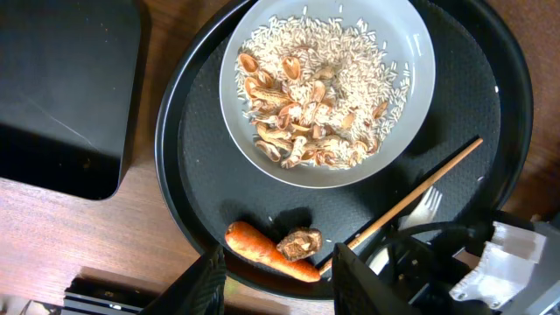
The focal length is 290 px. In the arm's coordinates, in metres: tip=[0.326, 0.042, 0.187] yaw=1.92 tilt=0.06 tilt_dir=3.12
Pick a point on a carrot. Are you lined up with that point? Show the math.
Carrot: pixel (249, 243)
Where the gripper would land: (276, 117)
Offset right in the picture ≈ -0.027 m
Offset up in the picture ≈ -0.137 m
Picture right, in the arm's axes = (cos(yaw), sin(yaw)) = (cos(1.92), sin(1.92)) = (-0.342, 0.940)
Picture up, in the arm's axes = (-sin(yaw), cos(yaw)) = (-0.940, -0.342)
Move = offset right × picture right + offset up × picture up = -0.027 × (-0.342, 0.940) + (-0.137) × (-0.940, -0.342) = (0.138, 0.021) m
Goal = tip + move = (0.326, 0.042) + (0.138, 0.021) = (0.464, 0.063) m
Length of the move = √(0.138² + 0.021²) = 0.140 m
Lined up (within 0.02 m)? 0.140 ≥ 0.02, so no
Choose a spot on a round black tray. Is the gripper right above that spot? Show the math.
Round black tray: pixel (219, 192)
Where the gripper would land: (276, 117)
Offset right in the picture ≈ -0.061 m
Offset up in the picture ≈ -0.085 m
Picture right, in the arm's axes = (cos(yaw), sin(yaw)) = (cos(1.92), sin(1.92)) = (-0.342, 0.940)
Picture up, in the arm's axes = (-sin(yaw), cos(yaw)) = (-0.940, -0.342)
Move = offset right × picture right + offset up × picture up = -0.061 × (-0.342, 0.940) + (-0.085) × (-0.940, -0.342) = (0.101, -0.028) m
Goal = tip + move = (0.326, 0.042) + (0.101, -0.028) = (0.427, 0.014) m
Length of the move = √(0.101² + (-0.028)²) = 0.105 m
Lined up (within 0.02 m)? 0.105 ≥ 0.02, so no
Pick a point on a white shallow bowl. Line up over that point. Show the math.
White shallow bowl: pixel (391, 17)
Where the gripper would land: (276, 117)
Offset right in the picture ≈ 0.093 m
Offset up in the picture ≈ 0.085 m
Picture right, in the arm's axes = (cos(yaw), sin(yaw)) = (cos(1.92), sin(1.92)) = (-0.342, 0.940)
Picture up, in the arm's axes = (-sin(yaw), cos(yaw)) = (-0.940, -0.342)
Move = offset right × picture right + offset up × picture up = 0.093 × (-0.342, 0.940) + 0.085 × (-0.940, -0.342) = (-0.112, 0.058) m
Goal = tip + move = (0.326, 0.042) + (-0.112, 0.058) = (0.214, 0.100) m
Length of the move = √((-0.112)² + 0.058²) = 0.126 m
Lined up before moving (within 0.02 m)? 0.126 ≥ 0.02, so no
